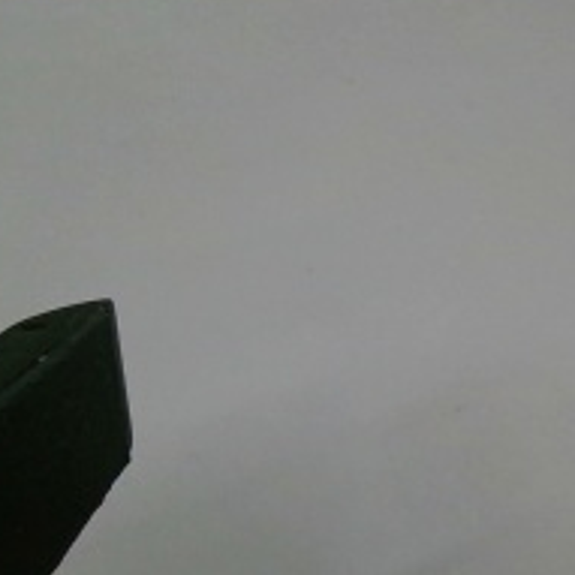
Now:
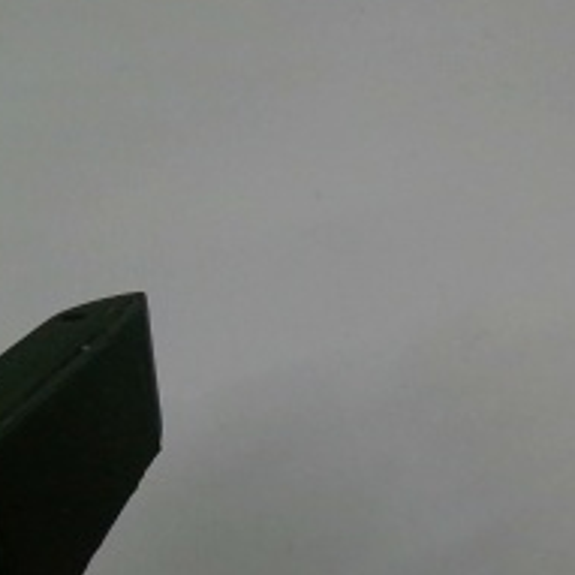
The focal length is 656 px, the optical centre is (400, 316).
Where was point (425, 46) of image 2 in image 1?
[411, 116]
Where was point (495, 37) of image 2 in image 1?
[476, 106]
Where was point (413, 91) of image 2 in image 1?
[399, 161]
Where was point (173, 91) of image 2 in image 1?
[172, 163]
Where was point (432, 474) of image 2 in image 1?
[415, 541]
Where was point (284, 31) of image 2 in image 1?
[277, 101]
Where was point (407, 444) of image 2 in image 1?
[393, 511]
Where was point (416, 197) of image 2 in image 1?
[402, 267]
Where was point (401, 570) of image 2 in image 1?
out of view
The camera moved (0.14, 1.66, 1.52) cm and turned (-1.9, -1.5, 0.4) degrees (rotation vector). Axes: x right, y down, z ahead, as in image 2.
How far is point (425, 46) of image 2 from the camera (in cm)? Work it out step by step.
In image 1: (411, 116)
Lens distortion: small
Without the rotation = (411, 116) rotated by (1.9, 1.5, -0.4) degrees = (427, 92)
Disparity in y = 92 - 46 = 46 px
Pixels from centre = 92 - 316 = -224 px
Depth = (focal length * move down - pixels from centre * move ahead) / disparity = (656 * 1.66 - (-224) * 1.52) / 46 = (1088.96 - (-340.48)) / 46 = 1429.44 / 46 = 31.1 cm
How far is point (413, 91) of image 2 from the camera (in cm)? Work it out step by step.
In image 1: (399, 161)
Lens distortion: small
Without the rotation = (399, 161) rotated by (1.9, 1.5, -0.4) degrees = (415, 138)
Disparity in y = 138 - 91 = 47 px
Pixels from centre = 138 - 316 = -178 px
Depth = (focal length * move down - pixels from centre * move ahead) / disparity = (656 * 1.66 - (-178) * 1.52) / 47 = (1088.96 - (-270.56)) / 47 = 1359.52 / 47 = 28.9 cm
